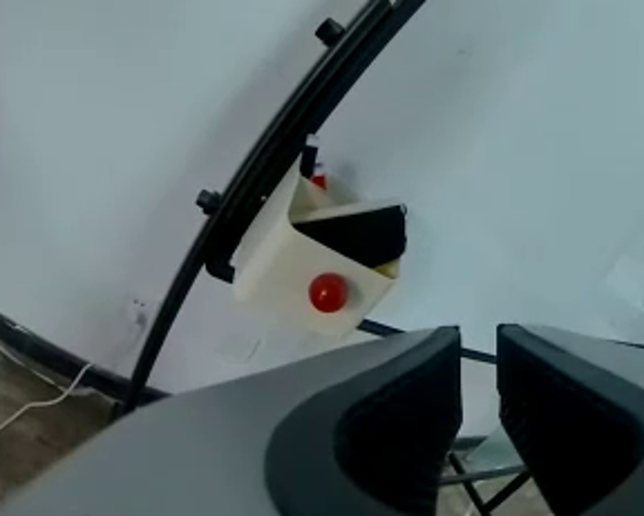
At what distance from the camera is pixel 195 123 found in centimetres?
32.1

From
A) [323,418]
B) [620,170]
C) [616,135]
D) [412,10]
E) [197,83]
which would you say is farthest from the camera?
[620,170]

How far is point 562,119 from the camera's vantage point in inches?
12.87

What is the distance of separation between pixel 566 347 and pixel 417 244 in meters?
0.33

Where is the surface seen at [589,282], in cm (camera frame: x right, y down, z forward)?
(49.0, 7.6, 51.6)

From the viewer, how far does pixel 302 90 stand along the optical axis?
0.29 m

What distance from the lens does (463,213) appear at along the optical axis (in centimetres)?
38.8

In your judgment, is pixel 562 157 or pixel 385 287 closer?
pixel 385 287

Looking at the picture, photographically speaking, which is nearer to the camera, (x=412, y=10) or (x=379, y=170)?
(x=412, y=10)

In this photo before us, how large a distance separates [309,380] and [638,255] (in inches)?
30.57

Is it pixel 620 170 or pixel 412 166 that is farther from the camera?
pixel 620 170

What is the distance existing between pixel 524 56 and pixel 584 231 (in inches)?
12.93

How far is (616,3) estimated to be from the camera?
235mm

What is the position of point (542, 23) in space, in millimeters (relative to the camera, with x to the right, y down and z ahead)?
(228, -263, 260)

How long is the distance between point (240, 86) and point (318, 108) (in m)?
0.08

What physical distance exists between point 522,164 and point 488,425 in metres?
1.45

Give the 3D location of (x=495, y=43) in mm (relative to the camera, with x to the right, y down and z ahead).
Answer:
(168, -227, 275)

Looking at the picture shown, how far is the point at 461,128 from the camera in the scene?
1.075ft

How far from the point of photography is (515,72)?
293 millimetres

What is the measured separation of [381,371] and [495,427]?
1711mm

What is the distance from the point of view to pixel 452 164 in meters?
0.35

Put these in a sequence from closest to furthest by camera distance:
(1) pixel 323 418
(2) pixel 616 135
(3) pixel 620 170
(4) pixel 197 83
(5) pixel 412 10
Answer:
(1) pixel 323 418
(5) pixel 412 10
(4) pixel 197 83
(2) pixel 616 135
(3) pixel 620 170

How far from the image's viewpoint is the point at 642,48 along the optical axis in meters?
0.27
